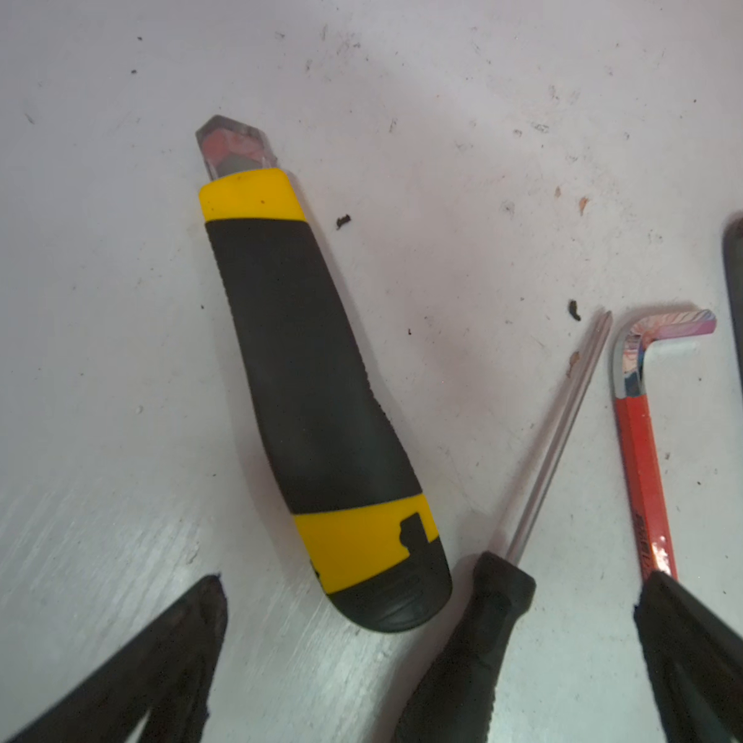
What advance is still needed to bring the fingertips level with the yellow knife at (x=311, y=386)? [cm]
4.7 cm.
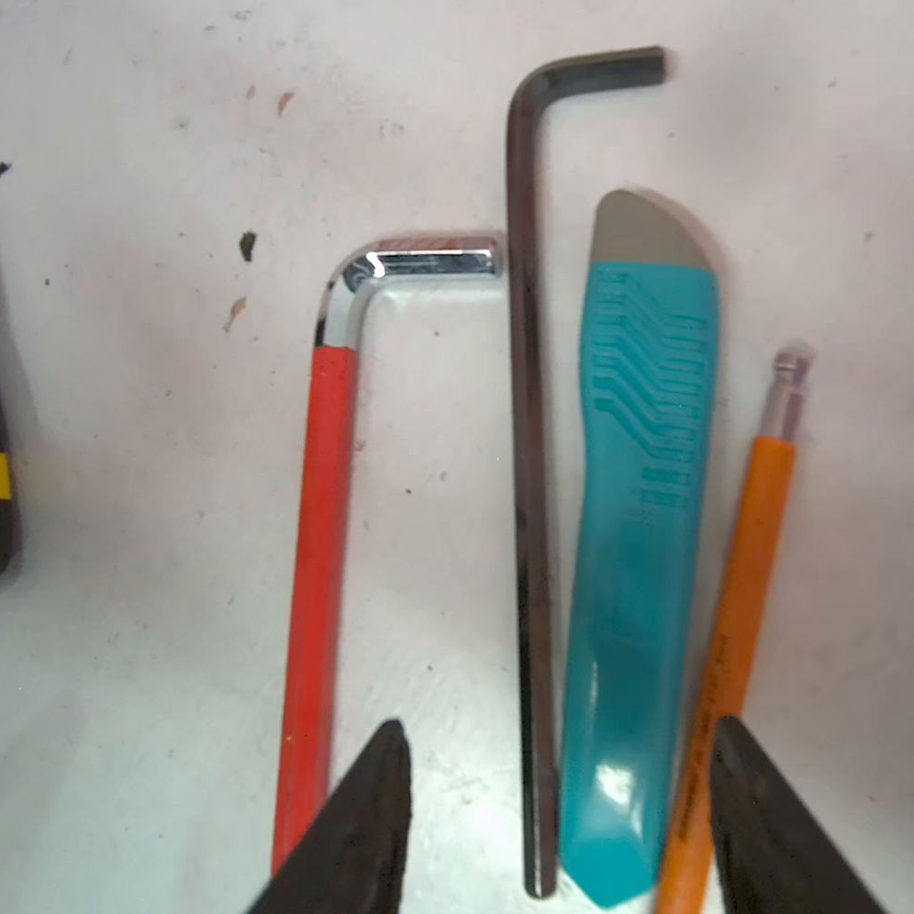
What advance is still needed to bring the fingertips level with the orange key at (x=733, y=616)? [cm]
4.5 cm.
